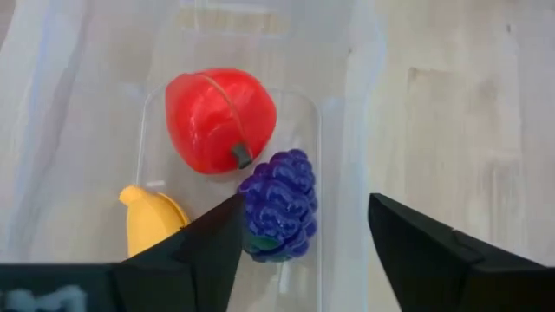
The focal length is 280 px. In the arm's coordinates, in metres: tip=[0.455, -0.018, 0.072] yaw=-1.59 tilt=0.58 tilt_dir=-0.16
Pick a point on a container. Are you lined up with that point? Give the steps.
Container: pixel (116, 46)
Going straight down, the gripper lands at: (294, 208)
Gap right in the picture ~ -0.116 m
Gap up in the picture ~ 0.110 m
Picture right, in the arm's axes = (cos(yaw), sin(yaw)) = (cos(-1.59), sin(-1.59)) = (-0.019, -1.000)
Picture up, in the arm's axes = (-sin(yaw), cos(yaw)) = (1.000, -0.019)
Move = gap right * picture right + gap up * picture up = -0.116 * (-0.019, -1.000) + 0.110 * (1.000, -0.019) = (0.112, 0.114) m
Target = tip + move = (0.455, -0.018) + (0.112, 0.114) = (0.567, 0.096) m
Length of the move = sqrt(0.112**2 + 0.114**2) = 0.160 m
Lined up (within 0.02 m)? 0.160 >= 0.02, so no
